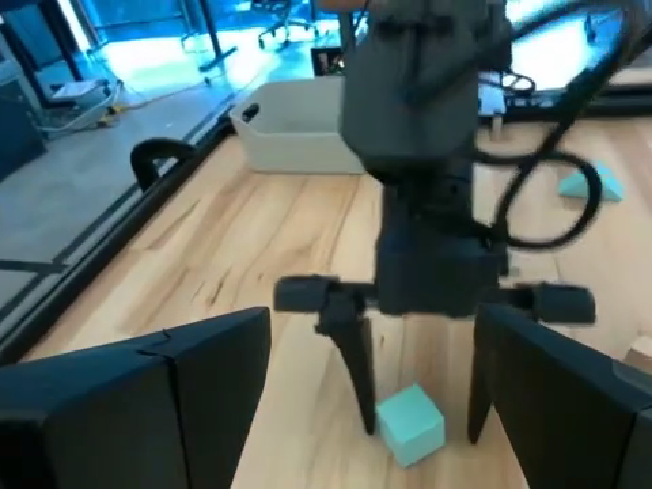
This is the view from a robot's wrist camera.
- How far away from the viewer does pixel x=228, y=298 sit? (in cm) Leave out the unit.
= 40.8
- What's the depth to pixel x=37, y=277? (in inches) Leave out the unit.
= 75.1
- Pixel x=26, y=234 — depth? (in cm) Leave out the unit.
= 223.5
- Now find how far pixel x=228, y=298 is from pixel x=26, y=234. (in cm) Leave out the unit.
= 232.5
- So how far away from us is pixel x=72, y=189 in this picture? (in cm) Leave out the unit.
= 256.8
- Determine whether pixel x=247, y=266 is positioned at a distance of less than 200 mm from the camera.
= no
